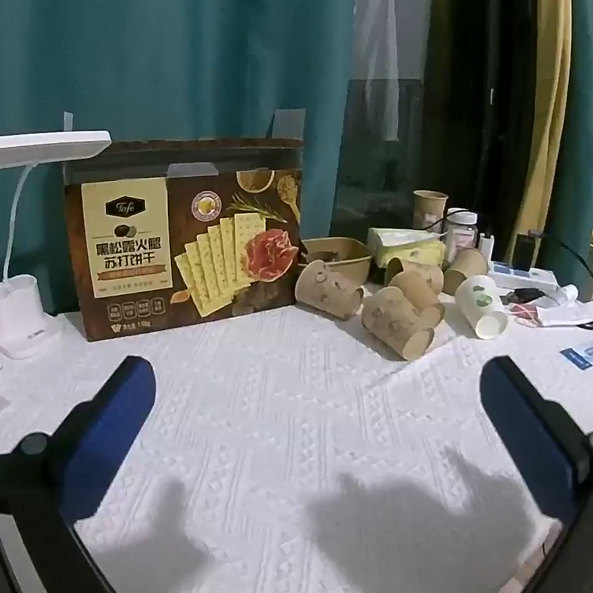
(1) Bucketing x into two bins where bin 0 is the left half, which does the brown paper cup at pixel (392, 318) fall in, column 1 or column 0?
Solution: column 1
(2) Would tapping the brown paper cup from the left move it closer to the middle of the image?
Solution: no
